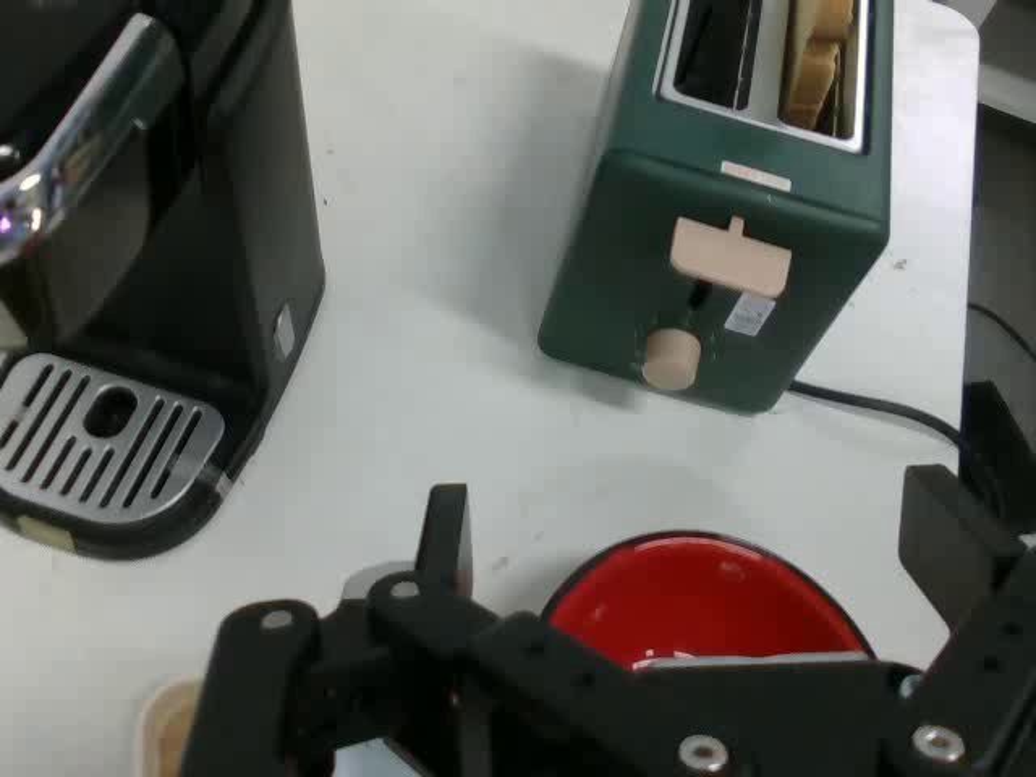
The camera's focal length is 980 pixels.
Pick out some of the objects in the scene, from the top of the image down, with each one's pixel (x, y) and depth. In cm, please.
1. bread slice: [818, 29], 42.1 cm
2. green toaster: [717, 237], 40.8 cm
3. black coffee machine: [162, 267], 40.4 cm
4. red bowl: [641, 601], 44.5 cm
5. bread slice: [164, 729], 40.8 cm

